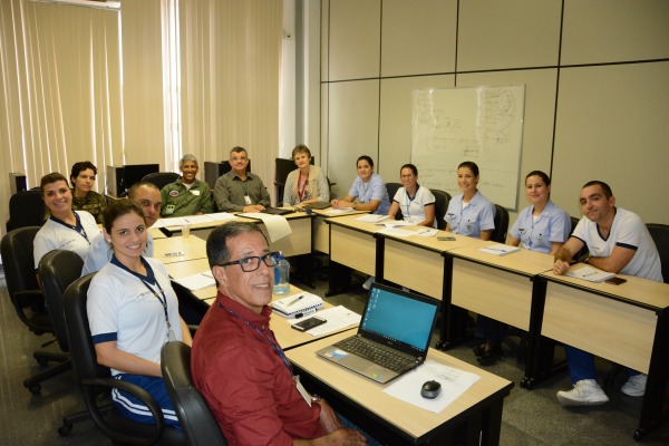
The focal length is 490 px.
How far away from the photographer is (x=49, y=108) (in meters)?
5.38

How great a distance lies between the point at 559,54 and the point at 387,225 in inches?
82.8

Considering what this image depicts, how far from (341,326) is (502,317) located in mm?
1510

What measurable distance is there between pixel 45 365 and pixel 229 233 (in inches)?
101

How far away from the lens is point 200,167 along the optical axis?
6.52 metres

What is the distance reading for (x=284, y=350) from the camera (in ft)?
6.46

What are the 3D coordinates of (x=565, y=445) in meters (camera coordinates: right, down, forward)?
(1.19, 1.14, 2.53)

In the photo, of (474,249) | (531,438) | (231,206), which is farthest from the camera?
(231,206)

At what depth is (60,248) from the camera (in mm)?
2934

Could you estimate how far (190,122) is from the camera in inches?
248

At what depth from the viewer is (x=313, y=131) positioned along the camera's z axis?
7109mm

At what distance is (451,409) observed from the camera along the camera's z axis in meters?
1.56

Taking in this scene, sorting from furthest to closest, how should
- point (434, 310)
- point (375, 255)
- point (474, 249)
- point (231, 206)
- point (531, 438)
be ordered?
point (231, 206) → point (375, 255) → point (474, 249) → point (531, 438) → point (434, 310)

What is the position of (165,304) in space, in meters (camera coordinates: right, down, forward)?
(-0.71, 0.35, 2.08)

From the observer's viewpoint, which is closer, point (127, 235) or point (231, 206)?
point (127, 235)

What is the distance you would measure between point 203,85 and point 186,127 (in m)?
0.59

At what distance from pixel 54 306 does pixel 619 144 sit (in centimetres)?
411

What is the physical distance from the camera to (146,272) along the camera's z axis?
213cm

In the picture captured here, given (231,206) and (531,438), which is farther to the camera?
(231,206)

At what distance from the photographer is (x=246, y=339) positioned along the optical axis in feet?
4.55

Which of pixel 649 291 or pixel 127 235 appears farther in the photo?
pixel 649 291

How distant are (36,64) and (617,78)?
5627 millimetres

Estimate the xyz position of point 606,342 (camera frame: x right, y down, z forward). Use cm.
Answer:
(148, 65, 268)
